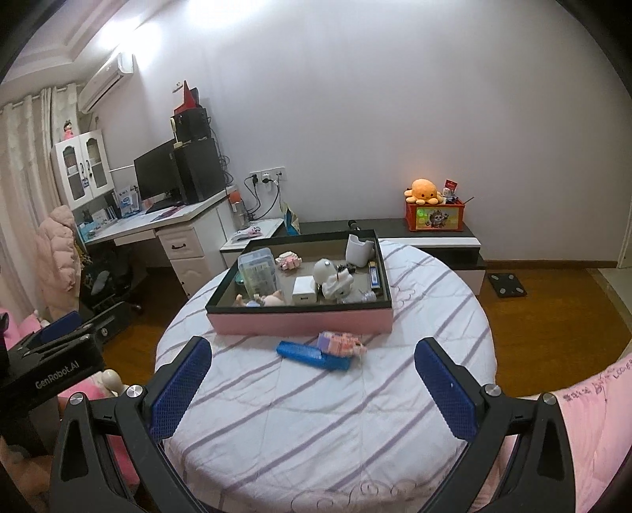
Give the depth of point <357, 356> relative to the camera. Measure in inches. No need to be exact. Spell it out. Twelve inches.
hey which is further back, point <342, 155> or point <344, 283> Point <342, 155>.
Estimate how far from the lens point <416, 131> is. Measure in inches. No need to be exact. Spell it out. Forty-five inches.
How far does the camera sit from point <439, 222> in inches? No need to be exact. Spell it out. Forty-seven inches.
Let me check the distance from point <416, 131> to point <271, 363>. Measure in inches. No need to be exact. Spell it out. Fifty-six inches.
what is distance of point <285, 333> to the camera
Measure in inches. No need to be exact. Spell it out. Fourteen inches.
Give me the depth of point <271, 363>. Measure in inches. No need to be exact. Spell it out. Thirteen inches.
